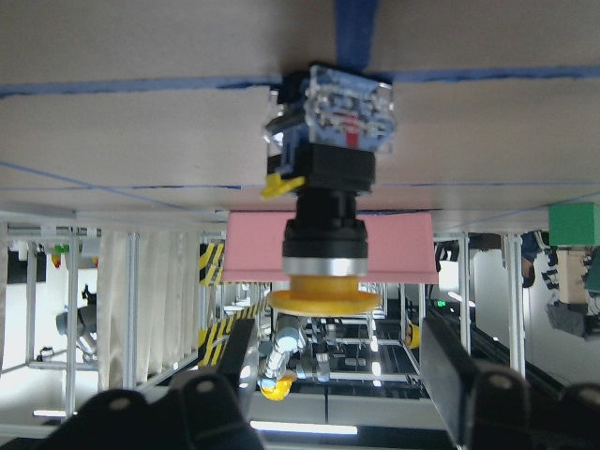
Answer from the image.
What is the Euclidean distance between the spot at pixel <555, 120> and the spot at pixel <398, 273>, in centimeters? 45.1 cm
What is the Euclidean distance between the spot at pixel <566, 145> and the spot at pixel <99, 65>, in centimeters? 21.6 cm
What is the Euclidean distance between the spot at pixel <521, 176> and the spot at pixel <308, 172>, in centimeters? 24.8 cm
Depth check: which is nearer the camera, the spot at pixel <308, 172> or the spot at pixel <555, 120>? The spot at pixel <308, 172>
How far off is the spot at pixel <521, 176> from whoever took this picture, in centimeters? 32.5 cm
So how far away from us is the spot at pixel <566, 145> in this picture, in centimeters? 22.4 cm
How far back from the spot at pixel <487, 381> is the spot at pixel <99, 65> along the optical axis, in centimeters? 2.7 cm
